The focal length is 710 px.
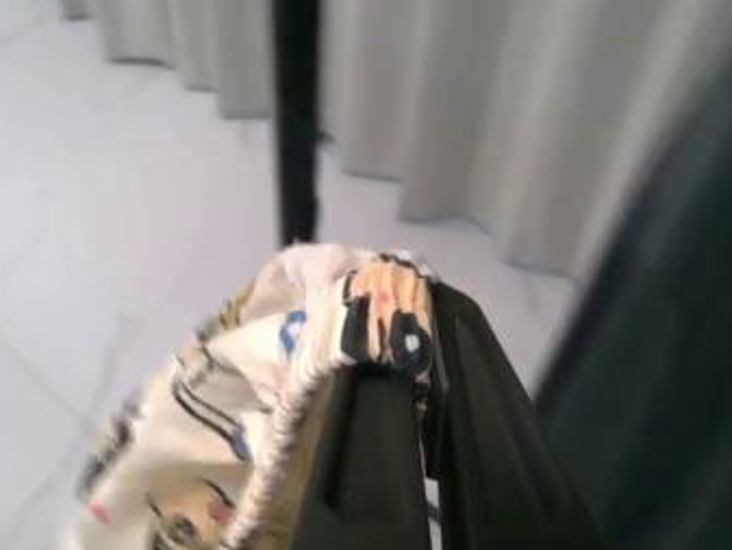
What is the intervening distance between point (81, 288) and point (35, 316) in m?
0.096

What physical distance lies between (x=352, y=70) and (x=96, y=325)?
26.78 inches

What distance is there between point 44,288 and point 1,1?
1.167m

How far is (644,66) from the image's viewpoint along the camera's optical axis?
1.052 meters

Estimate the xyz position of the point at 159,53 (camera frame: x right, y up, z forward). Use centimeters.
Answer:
(-51.8, 55.3, 179.4)

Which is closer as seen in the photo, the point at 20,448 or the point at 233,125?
the point at 20,448

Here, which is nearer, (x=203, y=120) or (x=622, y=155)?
(x=622, y=155)

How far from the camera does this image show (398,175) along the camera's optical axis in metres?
1.517

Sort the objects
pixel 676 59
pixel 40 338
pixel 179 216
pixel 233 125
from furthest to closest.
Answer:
pixel 233 125 > pixel 179 216 > pixel 40 338 > pixel 676 59

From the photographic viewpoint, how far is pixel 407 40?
4.235 ft

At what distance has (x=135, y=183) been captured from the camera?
4.905 ft

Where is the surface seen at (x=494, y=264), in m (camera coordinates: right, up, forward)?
(0.251, 0.019, 1.386)

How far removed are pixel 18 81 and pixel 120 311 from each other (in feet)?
2.753

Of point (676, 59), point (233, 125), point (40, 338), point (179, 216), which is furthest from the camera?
point (233, 125)

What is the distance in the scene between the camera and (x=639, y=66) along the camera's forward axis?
41.61 inches

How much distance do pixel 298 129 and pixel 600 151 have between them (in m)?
0.700

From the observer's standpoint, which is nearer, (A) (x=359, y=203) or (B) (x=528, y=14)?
(B) (x=528, y=14)

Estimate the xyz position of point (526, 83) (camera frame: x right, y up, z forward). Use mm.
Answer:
(267, 315, 1193)

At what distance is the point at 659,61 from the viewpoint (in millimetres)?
1025

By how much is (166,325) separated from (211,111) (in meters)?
0.661

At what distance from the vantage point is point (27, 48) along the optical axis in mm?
1841

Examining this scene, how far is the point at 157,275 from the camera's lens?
1.316 meters

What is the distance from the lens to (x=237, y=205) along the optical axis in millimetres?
1467
